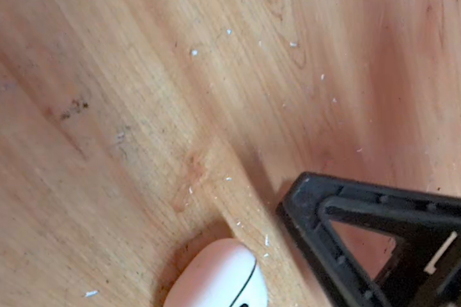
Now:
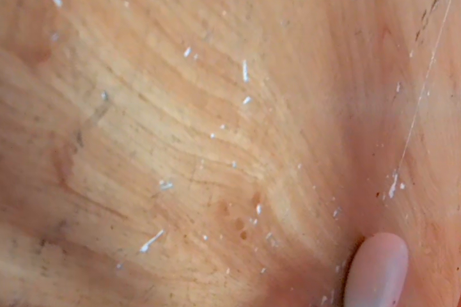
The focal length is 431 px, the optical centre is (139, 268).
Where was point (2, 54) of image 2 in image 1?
[168, 206]
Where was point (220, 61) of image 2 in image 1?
[254, 232]
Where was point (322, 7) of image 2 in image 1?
hidden
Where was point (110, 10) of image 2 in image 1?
[209, 199]
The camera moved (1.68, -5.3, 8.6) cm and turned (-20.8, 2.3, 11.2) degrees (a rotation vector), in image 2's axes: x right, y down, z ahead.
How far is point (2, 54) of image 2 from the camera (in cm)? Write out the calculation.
In image 1: (168, 206)
Lens distortion: small, but non-square pixels can throw off triangulation
Depth by eye ≈ 7.1 cm
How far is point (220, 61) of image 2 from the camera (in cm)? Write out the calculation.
In image 1: (254, 232)
Lens distortion: small, but non-square pixels can throw off triangulation
Depth by eye ≈ 11.2 cm
